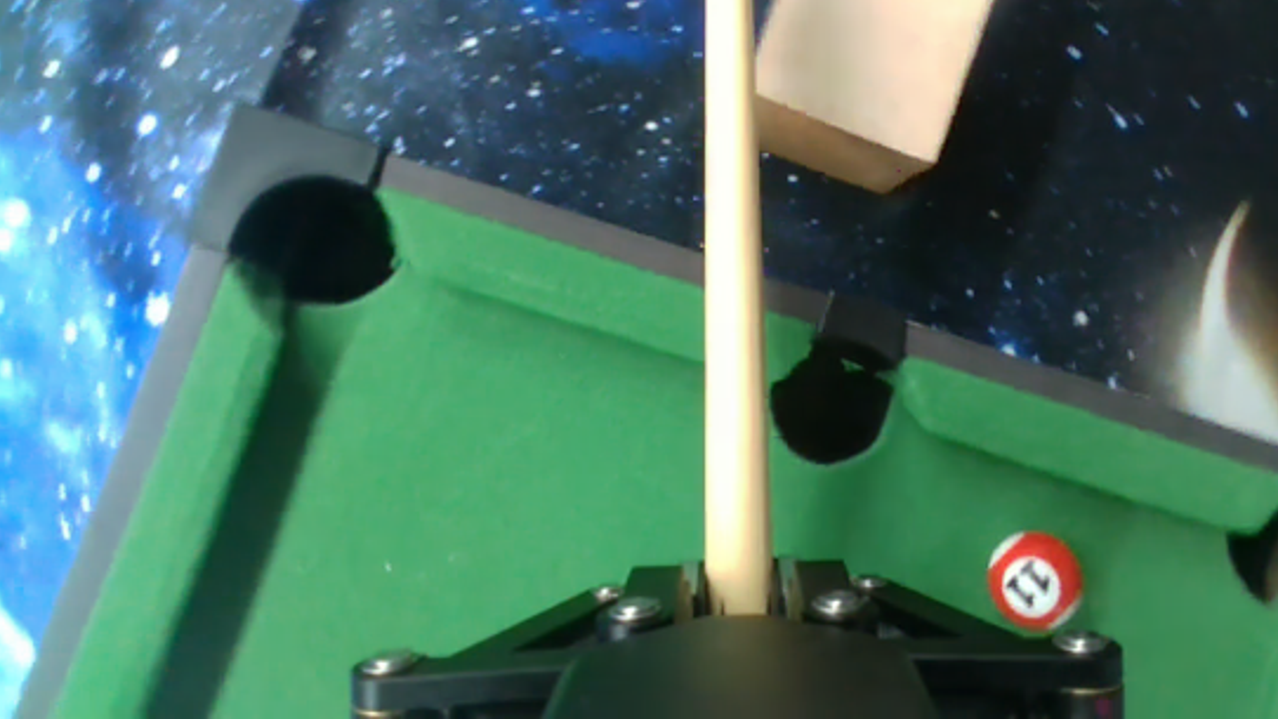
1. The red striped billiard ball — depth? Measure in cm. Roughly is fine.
28
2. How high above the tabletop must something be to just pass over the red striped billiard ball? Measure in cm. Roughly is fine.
8
